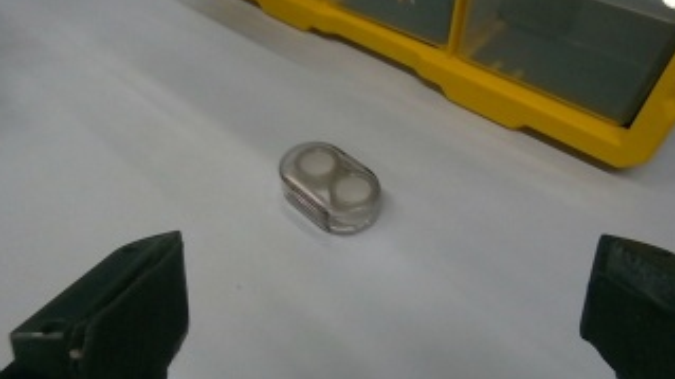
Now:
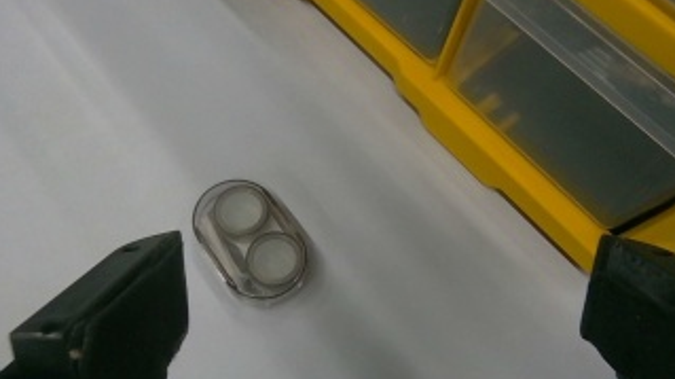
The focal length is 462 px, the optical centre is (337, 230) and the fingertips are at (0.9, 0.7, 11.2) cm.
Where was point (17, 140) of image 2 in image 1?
[120, 152]
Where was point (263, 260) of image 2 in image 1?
[344, 191]
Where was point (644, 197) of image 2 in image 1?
[642, 74]
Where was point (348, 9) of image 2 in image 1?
[369, 30]
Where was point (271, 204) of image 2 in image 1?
[341, 155]
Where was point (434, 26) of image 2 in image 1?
[440, 21]
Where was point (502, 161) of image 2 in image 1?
[521, 98]
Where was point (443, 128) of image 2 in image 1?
[465, 93]
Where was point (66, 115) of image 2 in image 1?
[157, 132]
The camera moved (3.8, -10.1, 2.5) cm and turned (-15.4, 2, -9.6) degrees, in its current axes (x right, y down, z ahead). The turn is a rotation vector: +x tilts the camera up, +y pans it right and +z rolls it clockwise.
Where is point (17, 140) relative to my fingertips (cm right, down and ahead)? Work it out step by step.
Match in image 1: (120, 152)
Lens distortion: small
Without the rotation = (120, 152) rotated by (15.4, -2, 9.6) degrees = (106, -30)
Shift in y = -30 - 140 = -170 px
Pixels from centre = -30 - 230 = -260 px
Depth = (focal length · move down - pixels from centre · move ahead) / shift = (462 · (-10.1) - (-260) · 2.5) / (-170) = (-4666.2 - (-650)) / (-170) = -4016.2 / (-170) = 23.6 cm
Right of the camera ≈ -16.5 cm
Down from the camera ≈ -4.6 cm
From the fingertips = (right, down, depth) - fingertips = (-16.5, -4.6, 23.6) - (0.9, 0.7, 11.2) = (-17.4, -5.3, 12.4) cm
Between the fingers? no
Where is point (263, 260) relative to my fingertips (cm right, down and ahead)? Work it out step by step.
Match in image 1: (344, 191)
Lens distortion: small
Without the rotation = (344, 191) rotated by (15.4, -2, 9.6) degrees = (345, 61)
Shift in y = 61 - 260 = -199 px
Pixels from centre = 61 - 230 = -169 px
Depth = (focal length · move down - pixels from centre · move ahead) / shift = (462 · (-10.1) - (-169) · 2.5) / (-199) = (-4666.2 - (-422.5)) / (-199) = -4243.7 / (-199) = 21.3 cm
Right of the camera = (x - centre x) · depth / focal length = (263 - 337) · 21.3 / 462 = -3.4 cm
Down from the camera = (y - centre y) · depth / focal length = (260 - 230) · 21.3 / 462 = 1.4 cm
From the fingertips = (right, down, depth) - fingertips = (-3.4, 1.4, 21.3) - (0.9, 0.7, 11.2) = (-4.3, 0.7, 10.1) cm
Between the fingers? no
